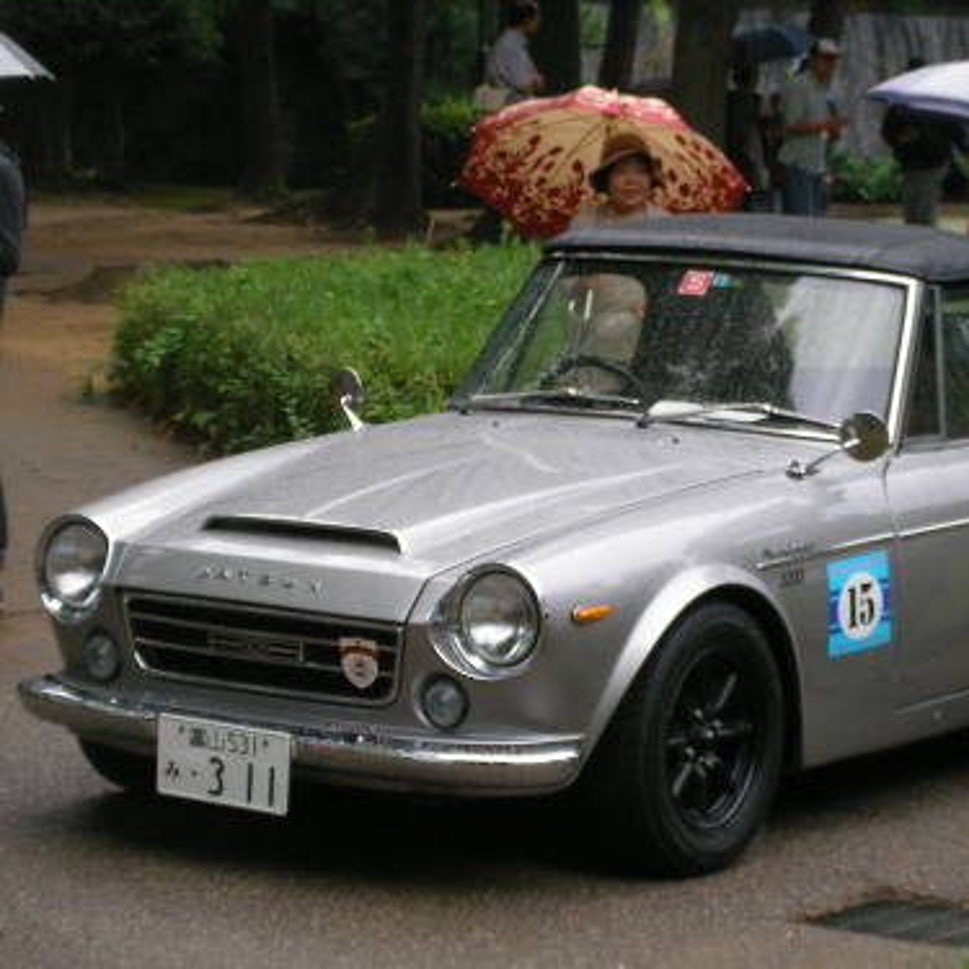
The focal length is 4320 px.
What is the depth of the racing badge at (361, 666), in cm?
864.9
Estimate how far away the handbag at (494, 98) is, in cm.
2920.0
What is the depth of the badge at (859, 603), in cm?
940.4
